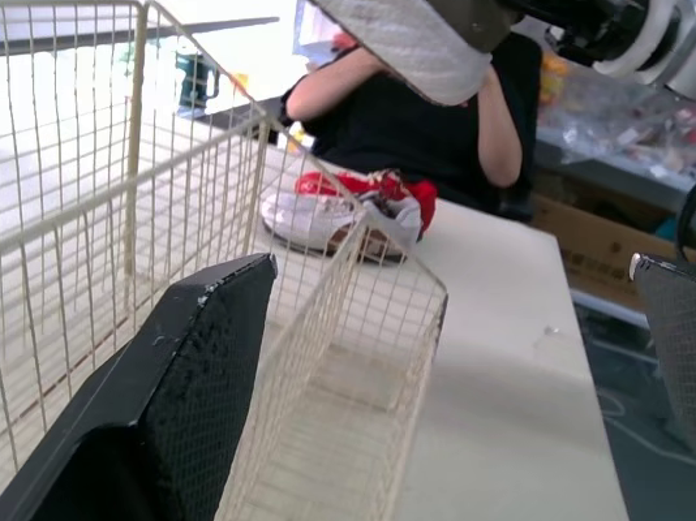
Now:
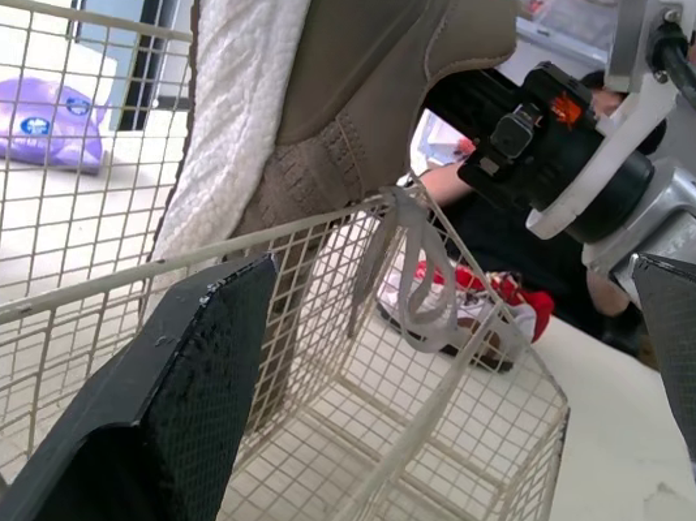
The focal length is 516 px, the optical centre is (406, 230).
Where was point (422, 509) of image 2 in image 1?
[335, 408]
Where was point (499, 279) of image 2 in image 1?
[380, 178]
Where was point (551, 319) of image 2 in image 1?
[439, 205]
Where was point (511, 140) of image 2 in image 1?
moved
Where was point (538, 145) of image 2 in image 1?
moved
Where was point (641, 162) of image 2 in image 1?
moved
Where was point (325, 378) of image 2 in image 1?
hidden
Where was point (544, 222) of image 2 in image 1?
moved
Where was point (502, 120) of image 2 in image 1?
moved
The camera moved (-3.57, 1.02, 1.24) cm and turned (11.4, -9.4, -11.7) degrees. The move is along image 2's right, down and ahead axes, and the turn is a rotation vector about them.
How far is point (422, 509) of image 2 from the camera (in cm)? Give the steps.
Match in image 1: (335, 408)
Lens distortion: small
Without the rotation = (335, 408) rotated by (-11.4, 9.4, 11.7) degrees = (369, 517)
Disparity in x = 369 − 422 = -53 px
Pixels from centre = 369 − 406 = -37 px
Depth = (focal length × move right − pixels from centre × move ahead) ÷ disparity = (516 × (-3.57) − (-37) × 1.24) ÷ (-53) = (-1842.12 − (-45.88)) ÷ (-53) = -1796.24 ÷ (-53) = 33.9 cm
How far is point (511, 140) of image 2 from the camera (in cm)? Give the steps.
Match in image 1: it moved, so can't triangulate
Estimated depth ≈ 19.9 cm
